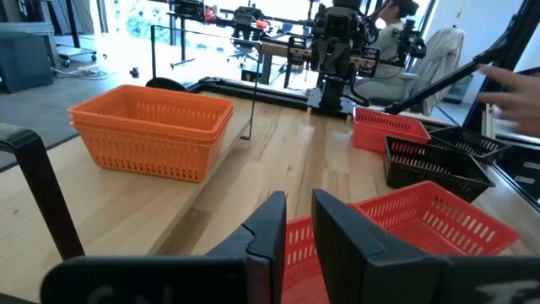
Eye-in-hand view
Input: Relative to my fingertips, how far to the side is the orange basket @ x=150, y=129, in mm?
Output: left 134 mm
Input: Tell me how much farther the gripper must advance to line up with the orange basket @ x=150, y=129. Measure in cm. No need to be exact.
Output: 17 cm
